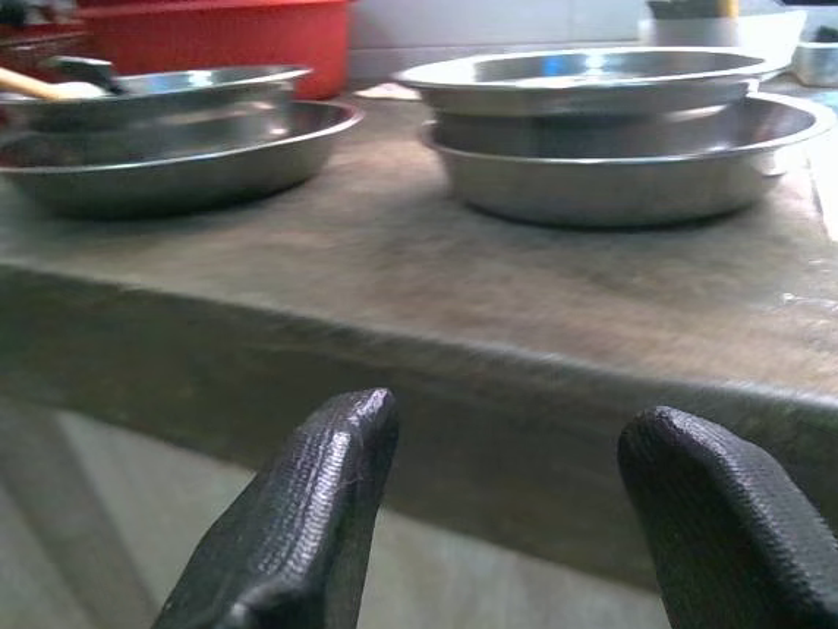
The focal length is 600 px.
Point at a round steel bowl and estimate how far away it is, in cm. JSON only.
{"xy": [676, 167], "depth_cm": 19.0}
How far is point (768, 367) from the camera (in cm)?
13.8
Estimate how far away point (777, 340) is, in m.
0.149
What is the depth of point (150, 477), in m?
0.317
